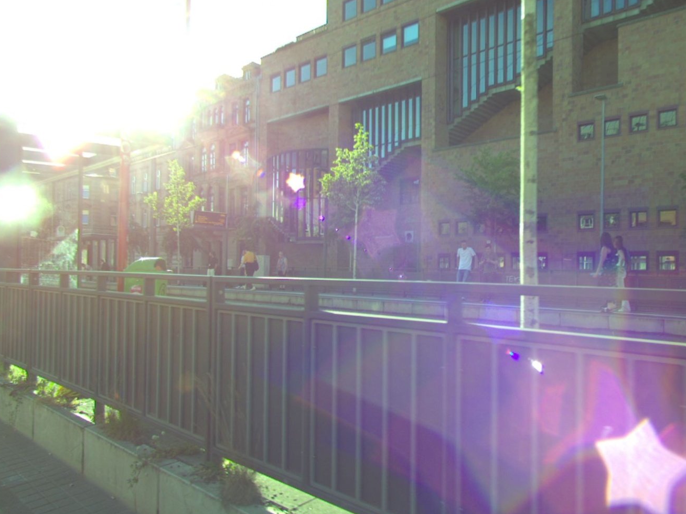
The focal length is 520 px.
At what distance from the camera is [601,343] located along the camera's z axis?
27.4 feet

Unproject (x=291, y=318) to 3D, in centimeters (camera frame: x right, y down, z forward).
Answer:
(-133, 155, 1371)

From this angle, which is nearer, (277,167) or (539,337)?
(539,337)

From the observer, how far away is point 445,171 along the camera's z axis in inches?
1227

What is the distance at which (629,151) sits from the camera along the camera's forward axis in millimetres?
23890

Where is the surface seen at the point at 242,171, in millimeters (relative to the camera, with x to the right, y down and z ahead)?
(-8459, -7031, 44758)

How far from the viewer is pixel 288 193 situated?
4544cm

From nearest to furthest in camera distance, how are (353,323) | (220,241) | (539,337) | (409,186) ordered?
1. (539,337)
2. (353,323)
3. (409,186)
4. (220,241)

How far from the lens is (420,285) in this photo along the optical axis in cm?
1683

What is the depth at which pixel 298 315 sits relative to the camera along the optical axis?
14.0 m

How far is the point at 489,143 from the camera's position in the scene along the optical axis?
28946 millimetres

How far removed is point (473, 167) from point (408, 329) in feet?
56.6

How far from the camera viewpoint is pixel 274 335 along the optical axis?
33.9ft

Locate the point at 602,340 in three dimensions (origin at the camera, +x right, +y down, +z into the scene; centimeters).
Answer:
(472, 147, 928)

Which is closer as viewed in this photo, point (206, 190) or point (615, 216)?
point (615, 216)

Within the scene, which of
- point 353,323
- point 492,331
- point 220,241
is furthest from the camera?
point 220,241

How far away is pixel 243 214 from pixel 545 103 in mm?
44825

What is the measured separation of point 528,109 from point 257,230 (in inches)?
1444

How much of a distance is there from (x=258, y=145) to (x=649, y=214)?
30.6 m

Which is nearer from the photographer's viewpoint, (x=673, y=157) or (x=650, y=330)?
(x=650, y=330)

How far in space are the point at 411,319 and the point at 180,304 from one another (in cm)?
925

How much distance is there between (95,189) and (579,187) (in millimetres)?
66449

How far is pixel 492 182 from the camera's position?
81.0 feet
